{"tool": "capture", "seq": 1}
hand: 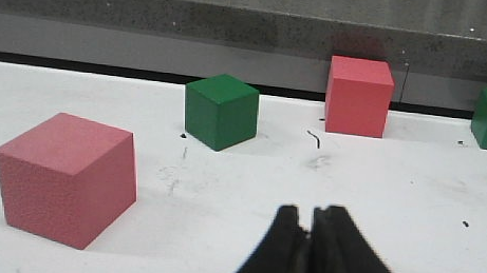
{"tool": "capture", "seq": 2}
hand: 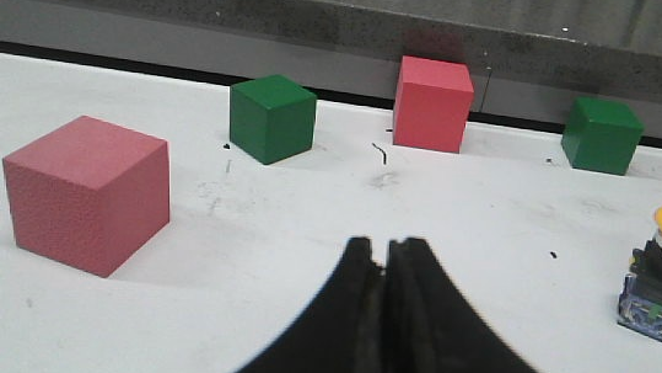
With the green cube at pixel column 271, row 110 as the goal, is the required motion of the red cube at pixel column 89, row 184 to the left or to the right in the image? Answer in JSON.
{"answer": "right"}

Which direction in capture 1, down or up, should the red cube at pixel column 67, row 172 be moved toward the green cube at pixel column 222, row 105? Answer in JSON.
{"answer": "up"}

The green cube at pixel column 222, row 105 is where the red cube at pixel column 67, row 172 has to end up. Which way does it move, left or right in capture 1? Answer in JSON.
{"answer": "right"}

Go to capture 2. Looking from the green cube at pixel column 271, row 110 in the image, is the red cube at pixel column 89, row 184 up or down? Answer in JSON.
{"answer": "down"}

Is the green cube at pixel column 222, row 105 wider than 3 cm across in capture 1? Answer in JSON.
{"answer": true}

